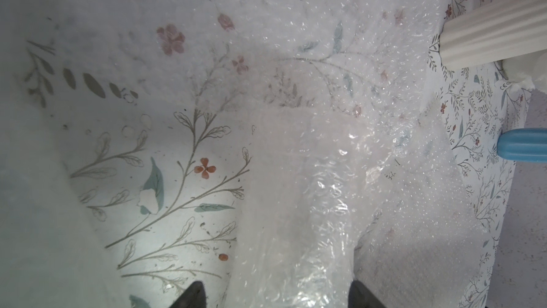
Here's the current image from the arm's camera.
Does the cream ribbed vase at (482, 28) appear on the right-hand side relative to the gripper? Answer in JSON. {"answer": true}
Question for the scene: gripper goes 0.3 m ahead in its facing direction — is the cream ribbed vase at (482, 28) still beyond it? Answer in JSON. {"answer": false}
